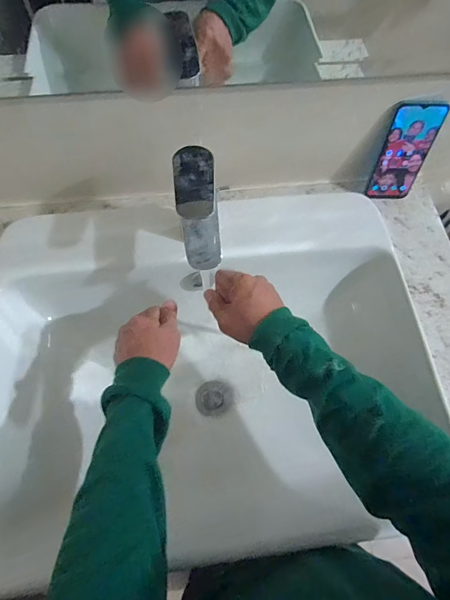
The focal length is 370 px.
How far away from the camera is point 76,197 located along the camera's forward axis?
1.983 ft

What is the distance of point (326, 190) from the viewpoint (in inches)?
25.17

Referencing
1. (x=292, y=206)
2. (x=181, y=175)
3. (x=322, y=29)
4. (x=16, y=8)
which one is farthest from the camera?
(x=322, y=29)

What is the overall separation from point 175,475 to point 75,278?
1.030 feet

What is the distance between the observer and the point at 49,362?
54.2 centimetres

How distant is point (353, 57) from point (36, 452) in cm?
93.8

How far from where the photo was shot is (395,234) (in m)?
0.604

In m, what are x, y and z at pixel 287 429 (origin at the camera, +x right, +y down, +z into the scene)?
(0.091, 0.187, 0.553)

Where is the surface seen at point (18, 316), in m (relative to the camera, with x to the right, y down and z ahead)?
(-0.287, 0.022, 0.524)

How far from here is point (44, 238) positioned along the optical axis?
1.764ft

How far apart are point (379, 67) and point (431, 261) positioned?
1847 millimetres

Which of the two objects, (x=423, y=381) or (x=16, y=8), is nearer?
(x=423, y=381)

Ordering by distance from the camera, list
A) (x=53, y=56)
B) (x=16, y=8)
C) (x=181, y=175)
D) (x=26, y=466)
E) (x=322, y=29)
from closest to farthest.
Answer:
(x=181, y=175)
(x=26, y=466)
(x=53, y=56)
(x=16, y=8)
(x=322, y=29)

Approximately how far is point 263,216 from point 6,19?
84.8cm

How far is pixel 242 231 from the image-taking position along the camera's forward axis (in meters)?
0.554

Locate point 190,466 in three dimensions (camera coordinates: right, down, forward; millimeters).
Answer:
(-48, 232, 535)

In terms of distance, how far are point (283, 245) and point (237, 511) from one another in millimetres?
377

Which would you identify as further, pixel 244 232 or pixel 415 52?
pixel 415 52

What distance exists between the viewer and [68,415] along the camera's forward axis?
0.533m

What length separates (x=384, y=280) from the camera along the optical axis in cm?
53.8

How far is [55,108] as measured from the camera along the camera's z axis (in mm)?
550

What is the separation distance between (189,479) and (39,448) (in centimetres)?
20.2

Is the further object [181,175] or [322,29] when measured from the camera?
[322,29]
